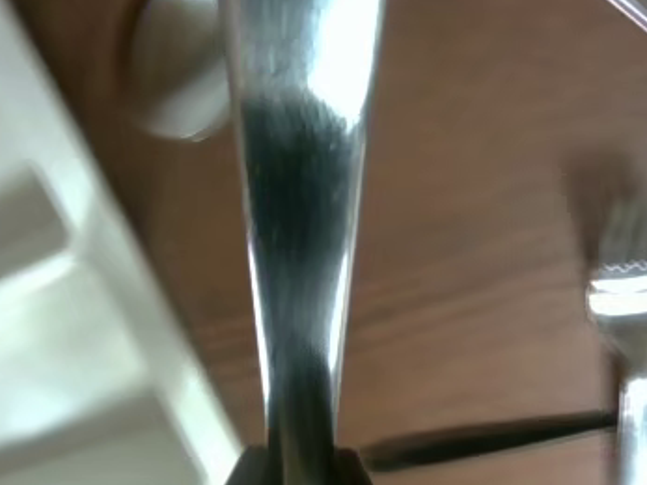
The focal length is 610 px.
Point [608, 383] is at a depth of 24 centimeters.
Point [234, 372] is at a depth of 26 centimeters.
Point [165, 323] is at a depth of 20 centimeters.
